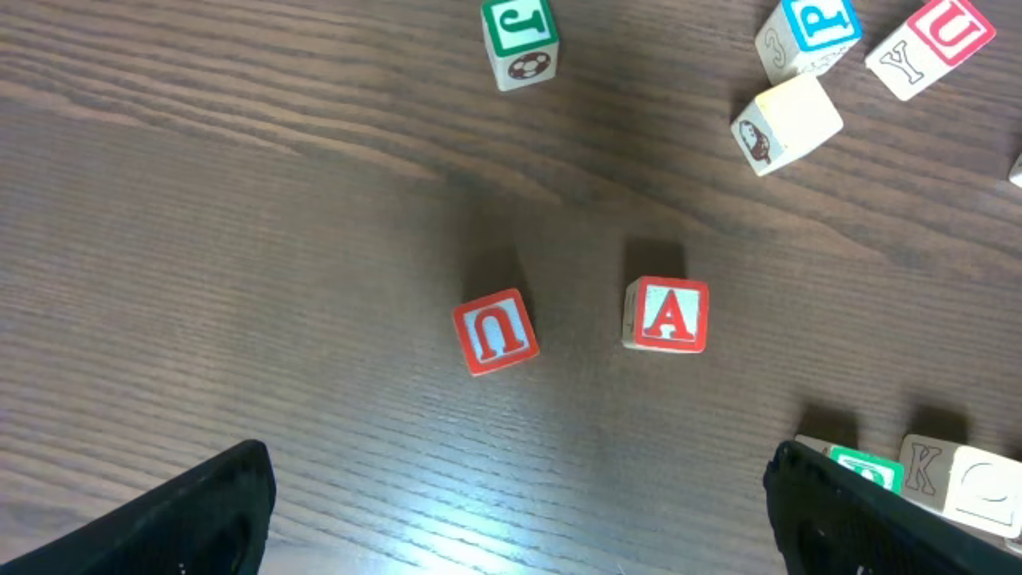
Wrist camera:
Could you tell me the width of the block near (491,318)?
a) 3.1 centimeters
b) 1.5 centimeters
a) 3.1 centimeters
